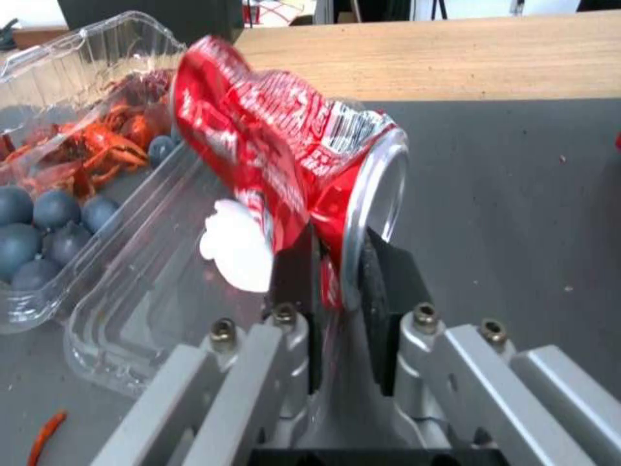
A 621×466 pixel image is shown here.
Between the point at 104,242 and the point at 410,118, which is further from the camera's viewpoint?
the point at 410,118

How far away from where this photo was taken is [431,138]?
0.23 m

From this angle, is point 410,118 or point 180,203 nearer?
point 180,203

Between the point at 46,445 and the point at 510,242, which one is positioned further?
the point at 510,242

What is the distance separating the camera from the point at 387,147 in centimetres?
12.2

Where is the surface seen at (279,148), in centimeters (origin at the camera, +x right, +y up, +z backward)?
(-1.4, 2.8, -13.8)

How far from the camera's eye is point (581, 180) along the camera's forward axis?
0.19m

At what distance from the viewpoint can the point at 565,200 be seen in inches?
6.93

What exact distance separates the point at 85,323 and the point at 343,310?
4.87 inches

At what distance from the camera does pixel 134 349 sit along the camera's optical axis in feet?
0.45

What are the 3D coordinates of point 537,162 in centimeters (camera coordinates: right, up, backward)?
(14.9, 3.5, -20.2)

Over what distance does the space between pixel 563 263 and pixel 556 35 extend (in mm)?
341

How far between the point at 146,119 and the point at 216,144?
0.12 m

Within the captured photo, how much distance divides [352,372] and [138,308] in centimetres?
10.5

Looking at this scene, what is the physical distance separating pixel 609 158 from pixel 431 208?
12.5 cm

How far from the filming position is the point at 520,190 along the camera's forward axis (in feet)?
0.61

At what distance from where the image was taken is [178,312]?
0.489 feet

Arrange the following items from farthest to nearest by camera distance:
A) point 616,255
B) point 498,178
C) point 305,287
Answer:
point 498,178, point 616,255, point 305,287

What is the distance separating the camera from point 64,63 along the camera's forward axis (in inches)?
8.13

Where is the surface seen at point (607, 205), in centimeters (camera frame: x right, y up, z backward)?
(16.4, 1.2, -17.0)

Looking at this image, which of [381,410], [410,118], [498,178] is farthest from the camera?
[410,118]

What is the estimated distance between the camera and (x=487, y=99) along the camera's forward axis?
27.2 centimetres

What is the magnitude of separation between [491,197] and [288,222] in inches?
4.97
